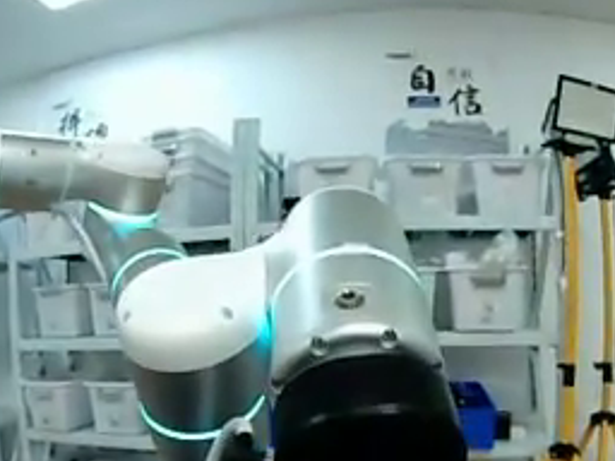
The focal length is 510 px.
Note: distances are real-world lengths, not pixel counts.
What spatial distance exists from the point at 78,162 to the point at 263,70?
2164 millimetres

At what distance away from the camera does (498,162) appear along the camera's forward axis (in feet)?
5.868

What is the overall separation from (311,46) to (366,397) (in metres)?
2.644

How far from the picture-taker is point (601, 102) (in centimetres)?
151.9

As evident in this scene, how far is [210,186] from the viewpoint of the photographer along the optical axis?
7.017ft

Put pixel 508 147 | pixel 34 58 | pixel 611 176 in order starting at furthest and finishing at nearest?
pixel 34 58
pixel 508 147
pixel 611 176

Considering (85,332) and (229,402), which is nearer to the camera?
(229,402)

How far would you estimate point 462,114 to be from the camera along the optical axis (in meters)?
2.381

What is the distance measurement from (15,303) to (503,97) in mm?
2533

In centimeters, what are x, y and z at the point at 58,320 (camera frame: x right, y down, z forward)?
(-113.8, 35.2, 209.4)

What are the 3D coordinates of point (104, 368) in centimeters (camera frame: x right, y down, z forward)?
(-109.5, 68.3, 248.2)

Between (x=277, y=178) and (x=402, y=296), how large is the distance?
2136 mm

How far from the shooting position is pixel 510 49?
7.865ft

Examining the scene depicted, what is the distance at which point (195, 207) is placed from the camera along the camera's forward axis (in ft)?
6.698

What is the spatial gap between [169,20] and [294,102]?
0.880 meters

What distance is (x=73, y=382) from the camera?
2.019 m

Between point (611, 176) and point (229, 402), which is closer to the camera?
point (229, 402)

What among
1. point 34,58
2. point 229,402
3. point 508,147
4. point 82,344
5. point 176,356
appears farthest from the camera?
point 34,58

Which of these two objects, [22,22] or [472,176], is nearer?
[472,176]

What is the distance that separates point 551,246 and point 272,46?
172.5 cm

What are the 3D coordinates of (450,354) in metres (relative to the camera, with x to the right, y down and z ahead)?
(0.663, 0.560, 2.235)

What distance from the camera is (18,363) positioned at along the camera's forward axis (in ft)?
6.725

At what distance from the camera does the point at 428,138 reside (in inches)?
93.93
